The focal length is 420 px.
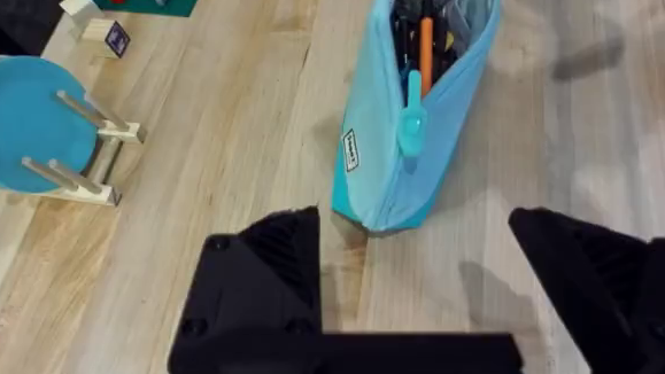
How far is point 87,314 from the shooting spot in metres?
0.348

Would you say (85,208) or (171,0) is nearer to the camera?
(85,208)

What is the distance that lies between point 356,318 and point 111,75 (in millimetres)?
367

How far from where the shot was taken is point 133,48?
46.5 centimetres

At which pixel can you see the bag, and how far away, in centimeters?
(418, 158), 29.4 centimeters

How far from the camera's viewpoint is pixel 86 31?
1.454 feet

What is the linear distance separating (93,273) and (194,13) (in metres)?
0.302

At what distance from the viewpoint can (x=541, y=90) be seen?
1.256ft

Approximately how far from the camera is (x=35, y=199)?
0.400 metres

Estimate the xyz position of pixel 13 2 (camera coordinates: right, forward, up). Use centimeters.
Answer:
(-142.4, 182.8, 82.2)

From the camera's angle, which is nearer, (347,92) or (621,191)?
(621,191)

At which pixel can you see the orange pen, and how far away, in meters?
(427, 45), 0.354 meters

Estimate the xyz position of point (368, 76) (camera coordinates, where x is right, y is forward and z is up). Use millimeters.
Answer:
(27, 315, 83)

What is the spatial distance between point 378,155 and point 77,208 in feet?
0.961

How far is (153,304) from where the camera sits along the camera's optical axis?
34.5cm

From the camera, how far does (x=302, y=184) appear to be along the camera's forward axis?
37.3 centimetres

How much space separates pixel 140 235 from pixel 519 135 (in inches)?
13.61

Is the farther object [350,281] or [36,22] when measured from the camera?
[36,22]

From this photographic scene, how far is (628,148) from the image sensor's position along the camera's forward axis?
351 millimetres
